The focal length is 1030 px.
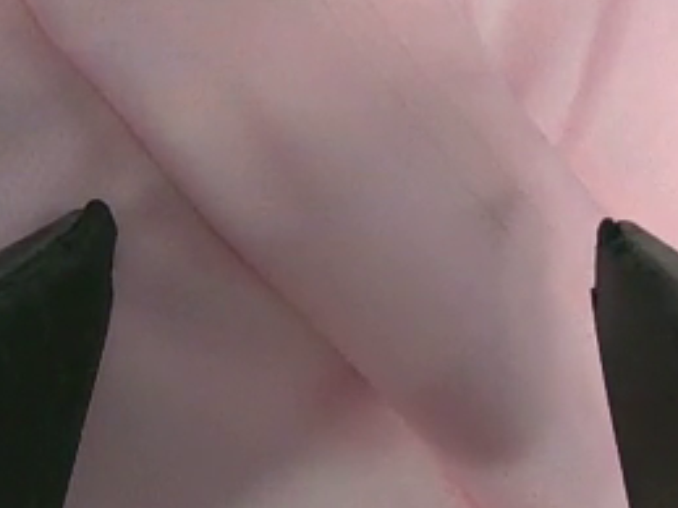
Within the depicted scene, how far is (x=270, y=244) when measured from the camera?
0.16 meters

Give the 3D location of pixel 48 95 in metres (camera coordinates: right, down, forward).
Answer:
(-0.041, -0.023, 0.147)

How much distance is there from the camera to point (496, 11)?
178mm

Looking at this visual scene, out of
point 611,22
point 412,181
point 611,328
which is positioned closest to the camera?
point 611,328

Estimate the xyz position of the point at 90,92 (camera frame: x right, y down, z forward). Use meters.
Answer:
(-0.036, -0.024, 0.150)

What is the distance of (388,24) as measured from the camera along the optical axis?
156mm

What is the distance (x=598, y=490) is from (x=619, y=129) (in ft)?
0.22

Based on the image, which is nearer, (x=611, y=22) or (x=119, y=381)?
(x=119, y=381)

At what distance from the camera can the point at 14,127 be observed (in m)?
0.14

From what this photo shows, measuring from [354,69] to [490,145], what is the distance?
0.03 meters

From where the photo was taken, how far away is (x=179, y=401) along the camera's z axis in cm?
16.0

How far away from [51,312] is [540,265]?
8.2cm

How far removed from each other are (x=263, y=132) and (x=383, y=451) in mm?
60

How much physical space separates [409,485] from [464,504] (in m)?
0.01

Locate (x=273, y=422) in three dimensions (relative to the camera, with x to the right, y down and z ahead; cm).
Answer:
(-1.0, 2.6, 16.8)

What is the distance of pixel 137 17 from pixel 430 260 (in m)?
0.06

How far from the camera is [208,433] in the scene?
0.16m

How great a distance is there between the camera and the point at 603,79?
0.630ft

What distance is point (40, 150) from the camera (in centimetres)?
14.7

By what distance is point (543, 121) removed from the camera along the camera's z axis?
0.18m

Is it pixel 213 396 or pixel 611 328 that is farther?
pixel 213 396

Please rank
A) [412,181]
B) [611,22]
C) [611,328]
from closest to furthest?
1. [611,328]
2. [412,181]
3. [611,22]
